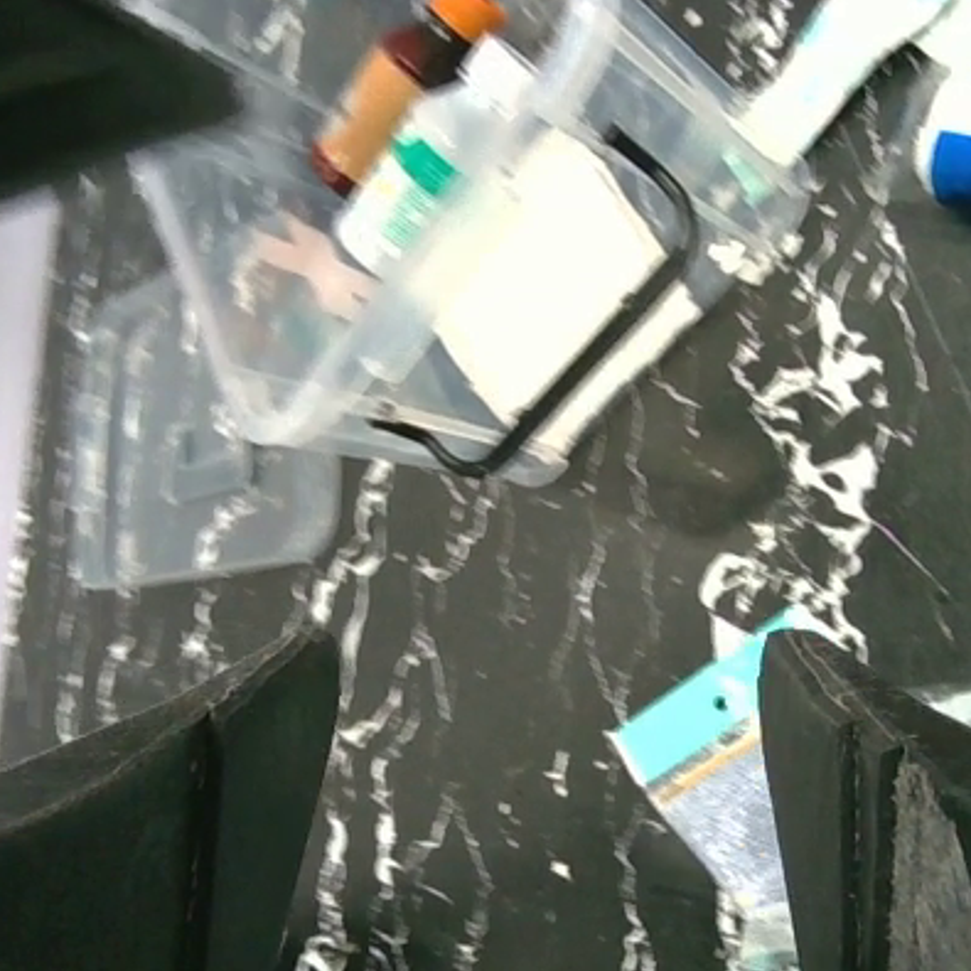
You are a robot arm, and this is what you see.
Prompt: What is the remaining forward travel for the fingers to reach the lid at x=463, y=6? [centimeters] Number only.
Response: 32.3

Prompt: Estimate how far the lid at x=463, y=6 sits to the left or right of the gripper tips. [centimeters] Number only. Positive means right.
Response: -4.0

